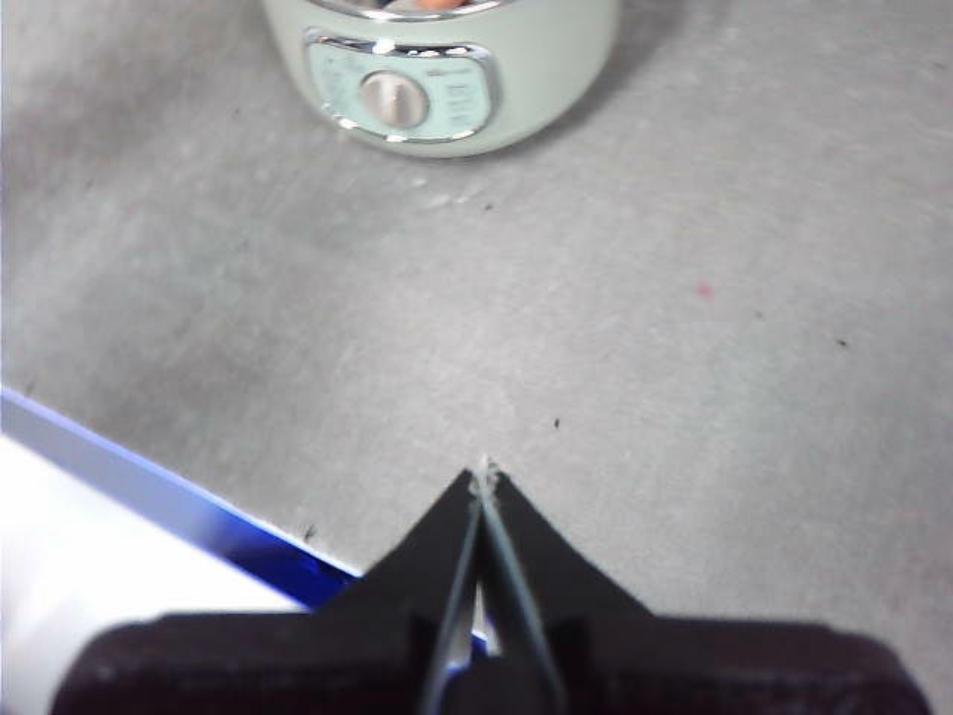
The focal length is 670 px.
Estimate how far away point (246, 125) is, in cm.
51.0
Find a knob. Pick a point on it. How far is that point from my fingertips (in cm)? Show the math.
Where the fingertips would meet: at (487, 484), depth ~ 13.4 cm
Knob: at (395, 97), depth ~ 39.7 cm
Ahead = object depth - fingertip depth = 39.7 - 13.4 = 26.3 cm
Right of the fingertips ~ -5.5 cm
Down from the fingertips ~ -17.8 cm
Total distance = sqrt(ahead**2 + right**2 + down**2) = sqrt(26.3**2 + (-5.5)**2 + (-17.8)**2) = 32.2 cm
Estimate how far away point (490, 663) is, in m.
0.086
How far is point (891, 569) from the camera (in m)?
0.367
